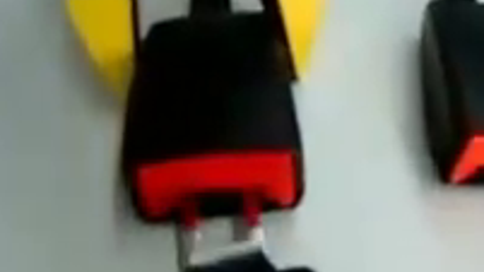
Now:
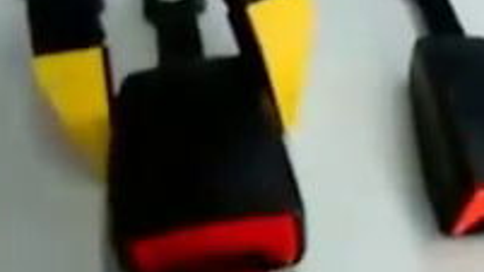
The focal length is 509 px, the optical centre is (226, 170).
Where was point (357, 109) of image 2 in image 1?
[369, 64]
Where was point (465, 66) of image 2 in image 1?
[473, 27]
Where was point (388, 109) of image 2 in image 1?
[399, 67]
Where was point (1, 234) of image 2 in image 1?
[25, 161]
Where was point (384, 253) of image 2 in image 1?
[383, 197]
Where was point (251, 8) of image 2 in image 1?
out of view
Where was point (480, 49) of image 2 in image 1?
out of view
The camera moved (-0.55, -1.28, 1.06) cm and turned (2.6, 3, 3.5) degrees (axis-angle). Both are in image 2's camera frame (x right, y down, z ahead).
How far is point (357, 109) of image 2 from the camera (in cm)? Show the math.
Match in image 1: (369, 64)
Lens distortion: too large to triangulate
Depth by eye ≈ 18.4 cm
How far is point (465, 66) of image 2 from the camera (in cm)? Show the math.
Match in image 1: (473, 27)
Lens distortion: too large to triangulate
Depth by eye ≈ 15.6 cm
